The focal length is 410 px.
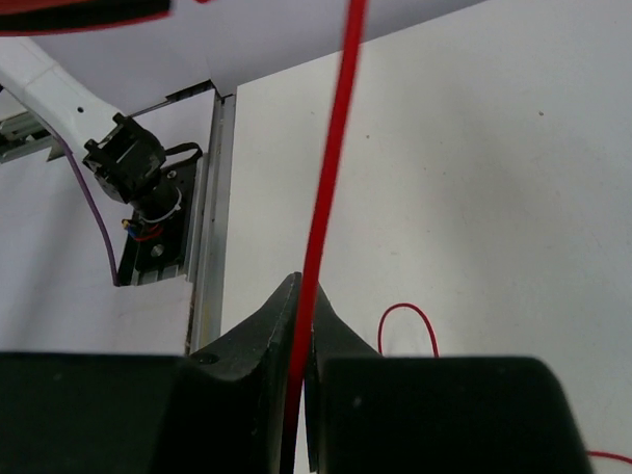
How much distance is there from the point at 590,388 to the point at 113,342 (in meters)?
0.489

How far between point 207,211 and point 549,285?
0.441 metres

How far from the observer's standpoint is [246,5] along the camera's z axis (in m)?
0.686

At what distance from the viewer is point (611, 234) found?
37.7 cm

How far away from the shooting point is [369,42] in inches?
28.00

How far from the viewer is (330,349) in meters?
0.081

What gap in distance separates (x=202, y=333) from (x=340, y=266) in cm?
17.7

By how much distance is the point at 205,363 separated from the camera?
0.227 feet

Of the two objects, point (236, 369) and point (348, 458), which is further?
point (236, 369)

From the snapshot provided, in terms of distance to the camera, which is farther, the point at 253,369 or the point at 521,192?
the point at 521,192

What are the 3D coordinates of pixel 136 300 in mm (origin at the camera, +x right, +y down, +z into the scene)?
(-227, 81, 514)

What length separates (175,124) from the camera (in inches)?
29.17

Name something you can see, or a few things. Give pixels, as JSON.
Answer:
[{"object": "thin red cable", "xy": [335, 163]}]

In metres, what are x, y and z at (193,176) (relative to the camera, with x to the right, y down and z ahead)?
(-0.187, -0.093, 0.626)

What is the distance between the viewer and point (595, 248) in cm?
37.4

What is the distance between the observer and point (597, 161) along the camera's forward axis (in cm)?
42.8

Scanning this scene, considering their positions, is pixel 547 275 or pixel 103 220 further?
pixel 103 220

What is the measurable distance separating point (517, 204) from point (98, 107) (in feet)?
1.580
